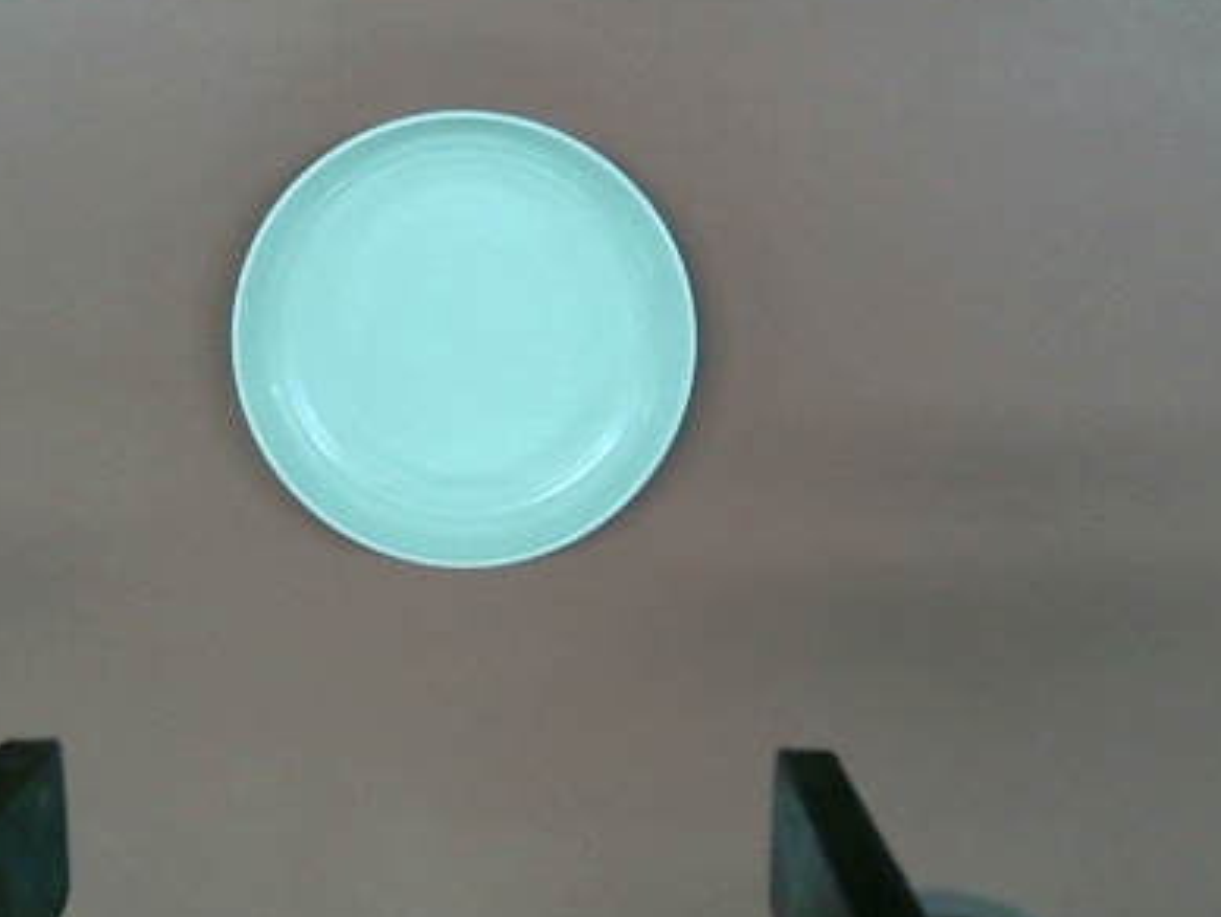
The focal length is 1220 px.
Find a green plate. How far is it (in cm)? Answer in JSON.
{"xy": [466, 337], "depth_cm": 53.6}
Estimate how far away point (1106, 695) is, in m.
0.568
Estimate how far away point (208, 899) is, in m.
0.590
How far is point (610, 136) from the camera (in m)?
0.527
